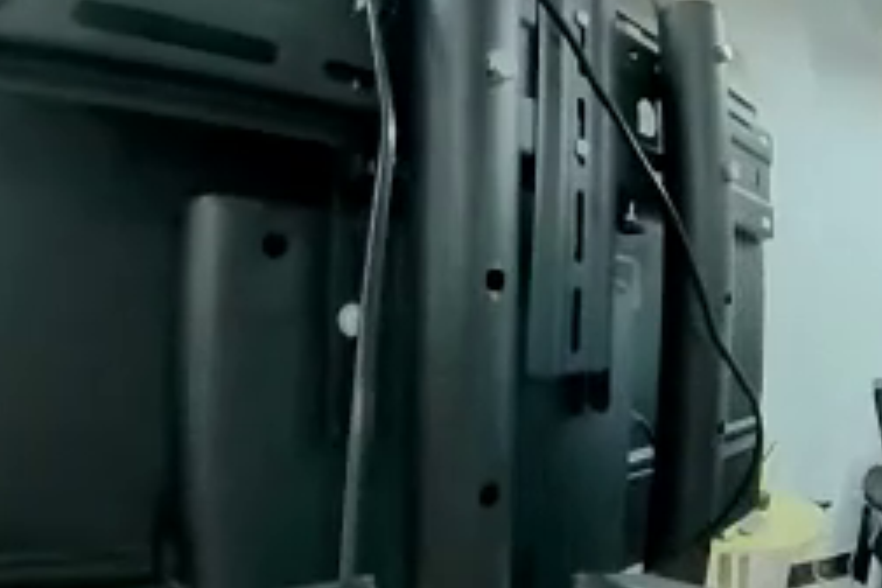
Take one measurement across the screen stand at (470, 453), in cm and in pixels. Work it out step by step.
True size ≈ 4.1 cm
Endpoints: (417, 452), (512, 454)
Apparent size = √((512 − 417)² + (454 − 452)²) = 95 px
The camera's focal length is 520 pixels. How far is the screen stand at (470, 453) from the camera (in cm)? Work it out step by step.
Distance = focal length × true size ÷ apparent size = 520 × 4.1 ÷ 95 = 22.4 cm
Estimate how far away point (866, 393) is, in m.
2.03
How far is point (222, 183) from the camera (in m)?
0.26
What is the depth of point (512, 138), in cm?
22.2
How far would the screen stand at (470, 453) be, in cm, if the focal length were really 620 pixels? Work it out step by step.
Distance = focal length × true size ÷ apparent size = 620 × 4.1 ÷ 95 = 26.8 cm
